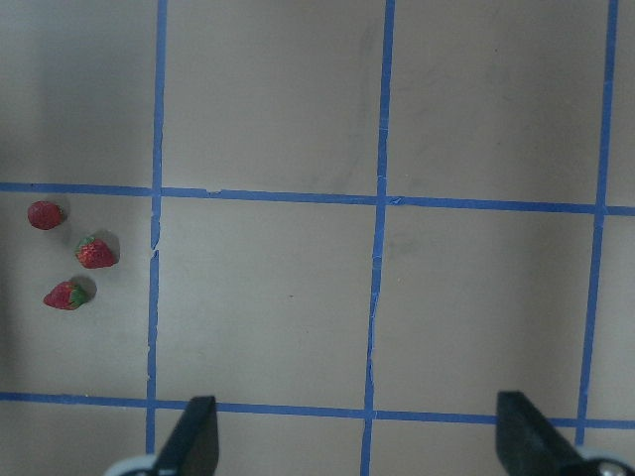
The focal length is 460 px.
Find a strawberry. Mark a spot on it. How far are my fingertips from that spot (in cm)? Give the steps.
Where the fingertips would meet: at (353, 405), depth ≈ 16.0 cm
Strawberry: at (93, 253), depth ≈ 47.7 cm
Forward = object depth − fingertip depth = 47.7 − 16.0 = 31.7 cm
Right of the fingertips ≈ -24.5 cm
Down from the fingertips ≈ -4.4 cm
Total distance = √(forward² + right² + down²) = √(31.7² + (-24.5)² + (-4.4)²) = 40.3 cm
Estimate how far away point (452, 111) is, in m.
0.489
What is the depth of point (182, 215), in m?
0.498
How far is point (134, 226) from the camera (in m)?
0.500
